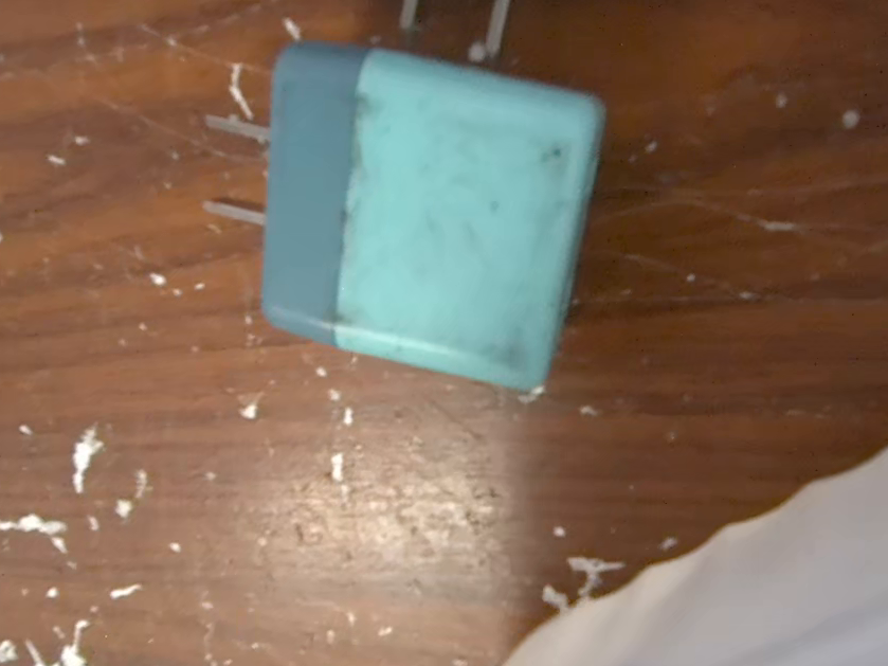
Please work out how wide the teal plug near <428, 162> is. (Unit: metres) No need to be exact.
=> 0.05
